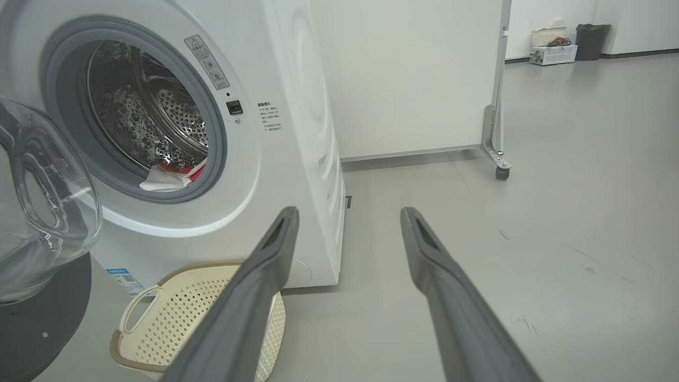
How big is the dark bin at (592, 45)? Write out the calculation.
Physical size ≈ 27.7 cm
Endpoints: (592, 60), (593, 25)
Size in the image = √((593 − 592)² + (60 − 25)²) = 35 px
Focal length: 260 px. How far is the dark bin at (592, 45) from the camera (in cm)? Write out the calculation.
Distance = focal length × physical size ÷ size in the image = 260 × 27.7 ÷ 35 = 205.8 cm
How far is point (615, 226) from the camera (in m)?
0.702
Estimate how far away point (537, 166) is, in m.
1.019
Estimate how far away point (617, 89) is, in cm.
162.5
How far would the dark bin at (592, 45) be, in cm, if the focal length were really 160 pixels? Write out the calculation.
Distance = focal length × physical size ÷ size in the image = 160 × 27.7 ÷ 35 = 126.6 cm
